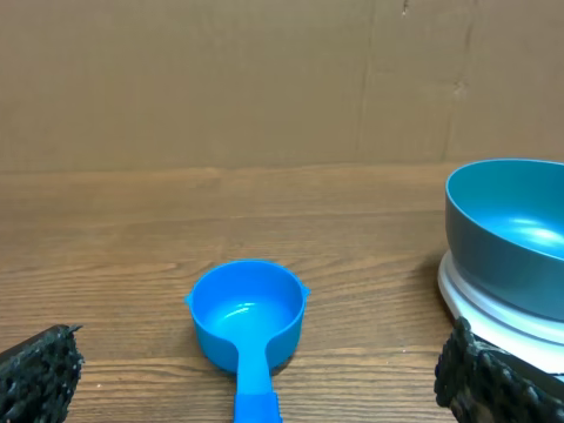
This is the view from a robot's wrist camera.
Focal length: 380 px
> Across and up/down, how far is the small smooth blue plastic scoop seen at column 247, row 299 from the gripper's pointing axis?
1.6 centimeters to the left and 14.1 centimeters down
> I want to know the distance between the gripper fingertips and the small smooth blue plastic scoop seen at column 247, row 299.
24.0 centimeters
